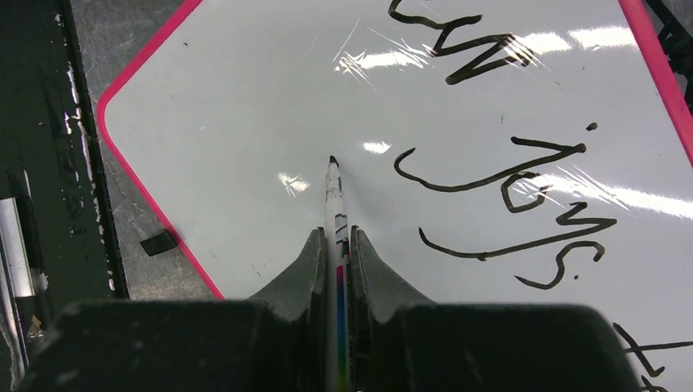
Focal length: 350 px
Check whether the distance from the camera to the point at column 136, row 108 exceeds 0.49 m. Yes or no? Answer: No.
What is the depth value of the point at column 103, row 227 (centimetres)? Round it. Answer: Around 26 cm.
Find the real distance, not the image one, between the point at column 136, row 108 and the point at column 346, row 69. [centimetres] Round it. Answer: Around 14 cm.
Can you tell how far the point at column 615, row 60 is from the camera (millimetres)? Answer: Around 142 mm.
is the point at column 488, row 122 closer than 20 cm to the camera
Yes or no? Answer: Yes.
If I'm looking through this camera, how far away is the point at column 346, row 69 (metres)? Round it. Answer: Around 0.18 m.
